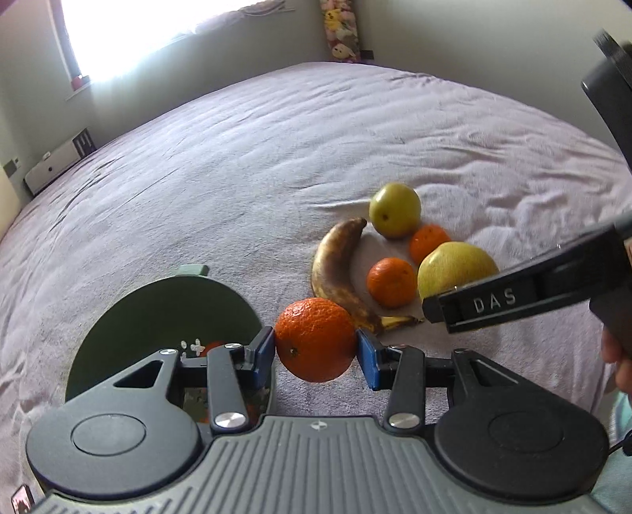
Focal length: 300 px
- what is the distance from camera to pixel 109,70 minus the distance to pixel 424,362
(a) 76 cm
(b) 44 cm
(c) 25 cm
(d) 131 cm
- d
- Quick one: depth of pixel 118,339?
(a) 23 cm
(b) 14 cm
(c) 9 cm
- a
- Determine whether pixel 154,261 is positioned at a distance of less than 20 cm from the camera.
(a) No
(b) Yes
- a
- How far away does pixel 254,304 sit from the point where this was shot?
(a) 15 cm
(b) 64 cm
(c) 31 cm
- c
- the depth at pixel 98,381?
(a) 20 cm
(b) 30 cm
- a
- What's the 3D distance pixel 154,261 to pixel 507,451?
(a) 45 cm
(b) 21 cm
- a
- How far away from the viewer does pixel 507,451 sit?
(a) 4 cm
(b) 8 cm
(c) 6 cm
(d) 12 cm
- a
